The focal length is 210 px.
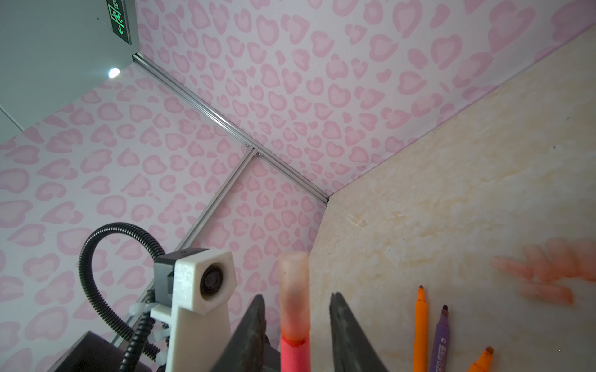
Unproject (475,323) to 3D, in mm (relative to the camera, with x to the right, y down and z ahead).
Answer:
(223, 159, 259)

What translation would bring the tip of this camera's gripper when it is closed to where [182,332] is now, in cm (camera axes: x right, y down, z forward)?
(-6.8, 3.2, 3.2)

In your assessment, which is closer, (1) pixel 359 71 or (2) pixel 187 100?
(1) pixel 359 71

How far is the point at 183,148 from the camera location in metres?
0.797

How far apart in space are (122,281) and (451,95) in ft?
3.237

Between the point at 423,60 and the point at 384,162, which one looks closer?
the point at 423,60

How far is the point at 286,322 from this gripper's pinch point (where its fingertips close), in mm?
9

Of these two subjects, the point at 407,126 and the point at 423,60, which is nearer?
the point at 423,60

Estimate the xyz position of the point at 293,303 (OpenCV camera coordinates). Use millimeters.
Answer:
(-1, 49, 94)

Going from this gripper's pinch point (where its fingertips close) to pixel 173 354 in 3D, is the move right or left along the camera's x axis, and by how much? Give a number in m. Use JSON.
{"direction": "left", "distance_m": 0.072}

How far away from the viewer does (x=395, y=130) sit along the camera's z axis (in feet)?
2.082

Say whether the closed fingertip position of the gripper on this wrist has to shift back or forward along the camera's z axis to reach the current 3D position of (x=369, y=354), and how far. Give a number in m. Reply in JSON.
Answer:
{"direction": "back", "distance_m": 0.033}

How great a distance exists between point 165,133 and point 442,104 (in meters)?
0.903

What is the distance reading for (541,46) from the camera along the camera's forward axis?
1.313ft

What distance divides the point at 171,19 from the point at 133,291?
0.797 m

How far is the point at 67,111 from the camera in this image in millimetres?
671

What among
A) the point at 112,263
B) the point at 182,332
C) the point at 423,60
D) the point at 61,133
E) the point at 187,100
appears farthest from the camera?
the point at 187,100

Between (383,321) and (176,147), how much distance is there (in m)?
0.819

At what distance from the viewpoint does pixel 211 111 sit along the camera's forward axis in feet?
2.862

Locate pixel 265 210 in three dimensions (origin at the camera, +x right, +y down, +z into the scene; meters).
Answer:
(-0.124, 0.089, 0.855)

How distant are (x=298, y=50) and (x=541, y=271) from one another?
0.635m

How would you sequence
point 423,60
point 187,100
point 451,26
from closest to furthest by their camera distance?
1. point 451,26
2. point 423,60
3. point 187,100

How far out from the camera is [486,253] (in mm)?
291

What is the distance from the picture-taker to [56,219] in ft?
1.875

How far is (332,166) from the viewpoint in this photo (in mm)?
843

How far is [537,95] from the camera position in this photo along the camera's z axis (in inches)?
14.02

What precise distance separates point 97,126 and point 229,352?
930mm
